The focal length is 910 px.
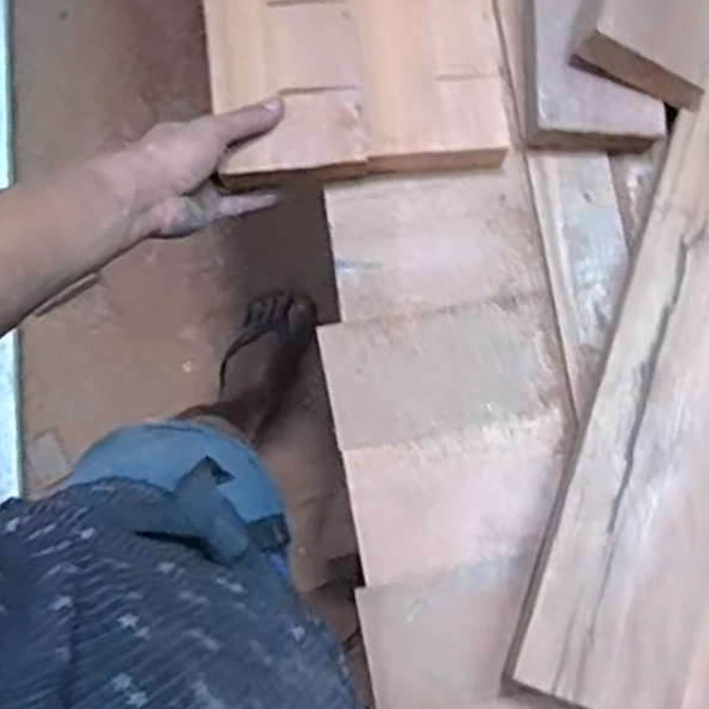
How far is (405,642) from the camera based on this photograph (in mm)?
683

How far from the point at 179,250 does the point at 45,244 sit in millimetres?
994

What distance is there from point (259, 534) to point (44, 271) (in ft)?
0.876

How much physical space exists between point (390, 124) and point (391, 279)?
11.9cm

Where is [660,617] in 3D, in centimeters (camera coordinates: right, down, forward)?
(20.9, 17.7, 61.8)

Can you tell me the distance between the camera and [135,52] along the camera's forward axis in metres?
1.614

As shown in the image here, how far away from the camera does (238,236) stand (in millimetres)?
1501

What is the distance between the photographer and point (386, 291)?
2.325ft

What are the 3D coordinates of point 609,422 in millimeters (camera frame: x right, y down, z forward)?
(181, 47, 637)

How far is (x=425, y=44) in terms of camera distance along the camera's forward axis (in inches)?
27.10

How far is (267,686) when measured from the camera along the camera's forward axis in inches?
16.52

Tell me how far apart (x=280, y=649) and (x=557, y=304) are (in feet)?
1.203

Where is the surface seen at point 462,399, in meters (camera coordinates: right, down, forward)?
(0.084, 0.033, 0.700)

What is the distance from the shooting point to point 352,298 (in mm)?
705

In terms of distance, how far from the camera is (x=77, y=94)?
5.335 feet

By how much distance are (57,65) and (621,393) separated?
4.317 ft

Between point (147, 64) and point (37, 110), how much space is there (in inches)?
8.09

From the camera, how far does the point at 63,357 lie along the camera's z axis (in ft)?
4.958
